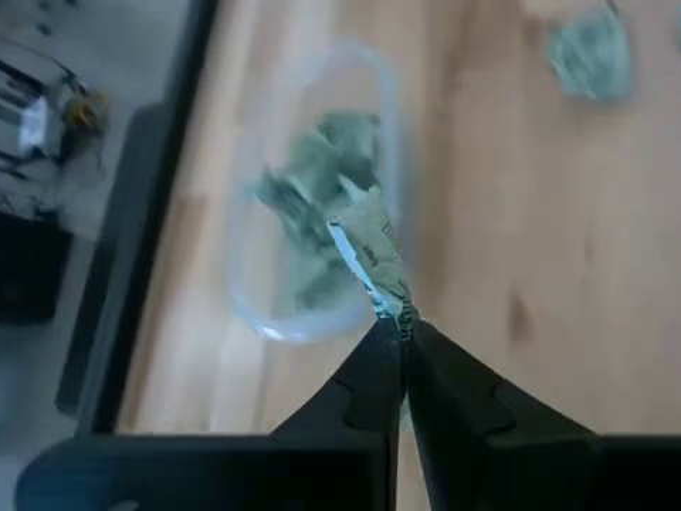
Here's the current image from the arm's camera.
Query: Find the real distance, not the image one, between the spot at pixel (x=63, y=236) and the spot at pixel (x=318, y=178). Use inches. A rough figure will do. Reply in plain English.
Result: Approximately 102 inches.
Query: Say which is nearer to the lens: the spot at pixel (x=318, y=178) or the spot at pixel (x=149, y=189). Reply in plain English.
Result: The spot at pixel (x=318, y=178) is nearer.
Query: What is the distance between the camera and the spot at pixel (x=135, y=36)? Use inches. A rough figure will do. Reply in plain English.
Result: Roughly 104 inches.
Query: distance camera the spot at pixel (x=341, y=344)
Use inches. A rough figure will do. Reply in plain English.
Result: 9 inches, roughly.
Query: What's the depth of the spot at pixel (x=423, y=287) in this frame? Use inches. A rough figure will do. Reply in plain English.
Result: The camera is 9 inches from the spot at pixel (x=423, y=287).
